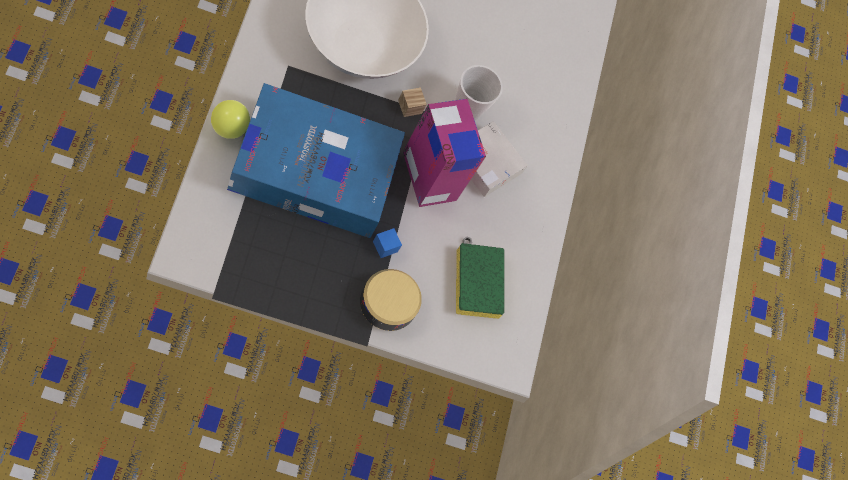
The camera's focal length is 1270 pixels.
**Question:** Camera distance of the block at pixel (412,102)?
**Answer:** 1.94 m

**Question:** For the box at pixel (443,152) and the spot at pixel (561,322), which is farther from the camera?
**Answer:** The spot at pixel (561,322)

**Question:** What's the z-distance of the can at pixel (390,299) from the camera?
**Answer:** 1.81 m

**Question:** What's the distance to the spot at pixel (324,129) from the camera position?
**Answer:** 1.85 m

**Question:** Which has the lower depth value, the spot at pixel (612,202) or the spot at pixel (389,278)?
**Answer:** The spot at pixel (389,278)

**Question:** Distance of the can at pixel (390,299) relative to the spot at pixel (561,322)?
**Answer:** 0.77 m

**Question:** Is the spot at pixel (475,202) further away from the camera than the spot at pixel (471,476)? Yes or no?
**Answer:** No

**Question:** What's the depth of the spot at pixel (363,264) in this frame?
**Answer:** 1.86 m

